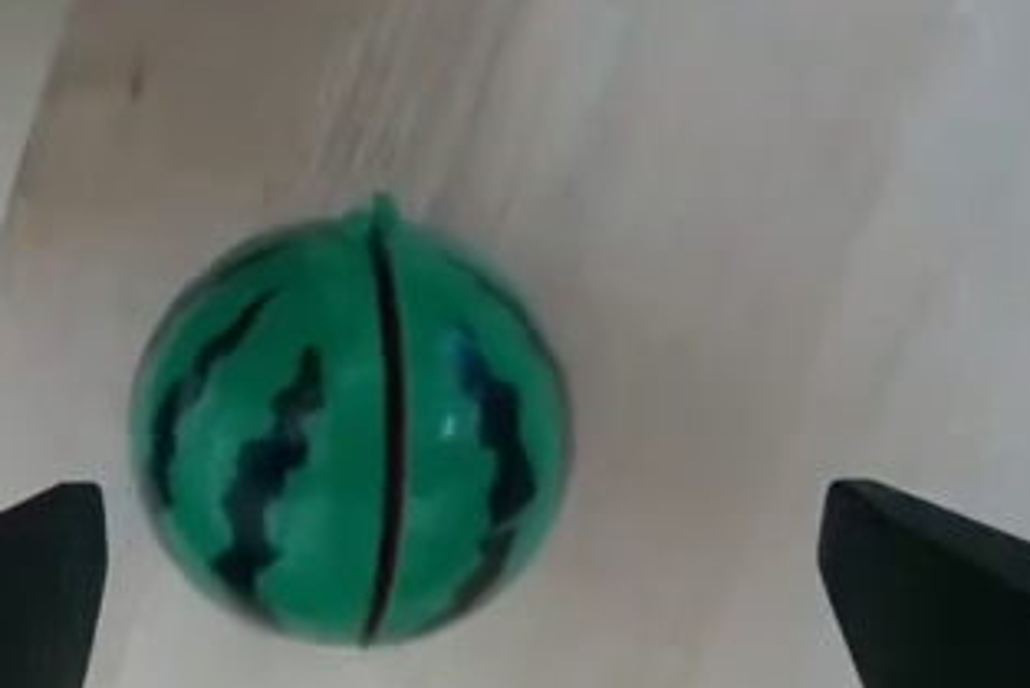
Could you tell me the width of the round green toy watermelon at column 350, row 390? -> 5.6 centimeters
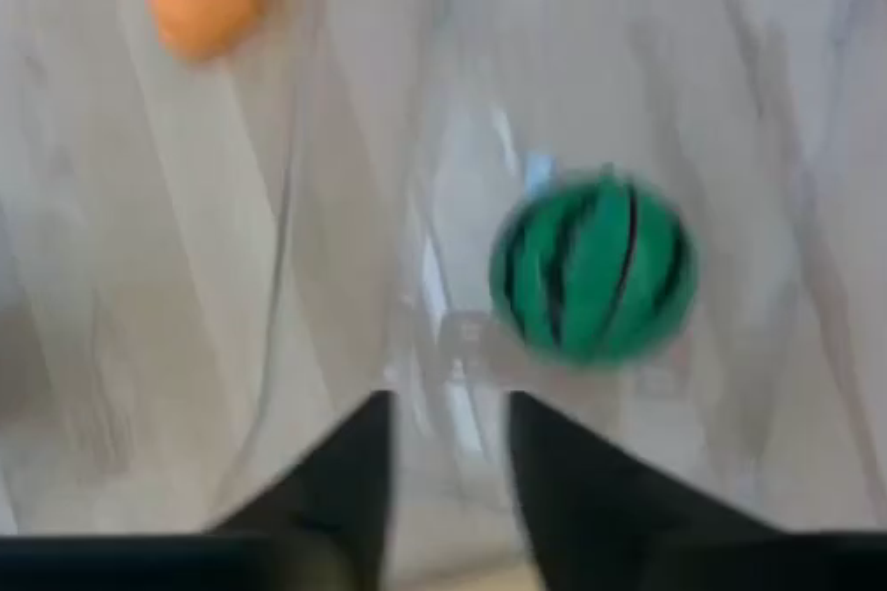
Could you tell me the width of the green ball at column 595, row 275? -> 6.1 centimeters
